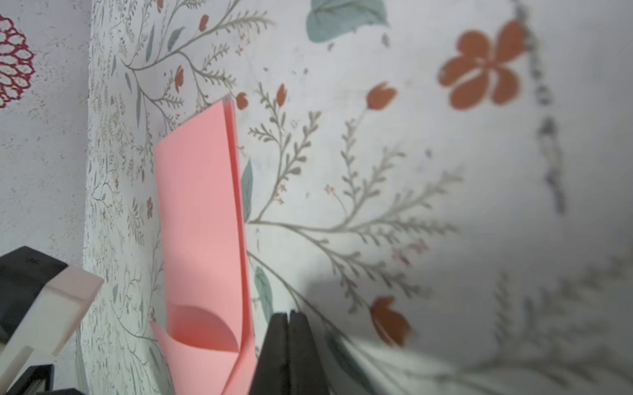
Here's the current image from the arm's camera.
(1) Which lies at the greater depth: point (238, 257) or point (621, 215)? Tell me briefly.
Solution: Point (238, 257) is deeper.
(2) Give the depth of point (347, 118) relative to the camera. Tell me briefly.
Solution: It's 8.4 cm away.
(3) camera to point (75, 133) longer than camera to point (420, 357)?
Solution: Yep
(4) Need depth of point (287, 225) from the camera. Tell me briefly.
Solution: About 10.5 cm.
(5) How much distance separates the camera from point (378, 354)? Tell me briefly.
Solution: 8.2 cm from the camera.
